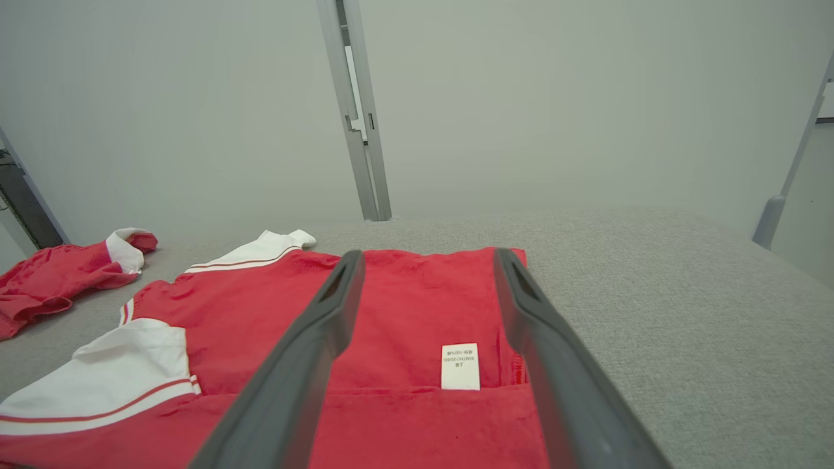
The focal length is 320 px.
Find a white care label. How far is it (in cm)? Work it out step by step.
Pixel: (459, 365)
Endpoints: (460, 344), (460, 389)
Size in pixels = 389 - 344 = 45 px
Actual size: about 3.0 cm
Depth = focal length * actual size / size in pixels = 320 * 3.0 / 45 = 21.3 cm
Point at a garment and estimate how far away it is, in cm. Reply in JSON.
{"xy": [68, 269], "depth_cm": 40.1}
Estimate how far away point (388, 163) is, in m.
0.774
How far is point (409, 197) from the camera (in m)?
0.807
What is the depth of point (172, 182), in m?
0.843
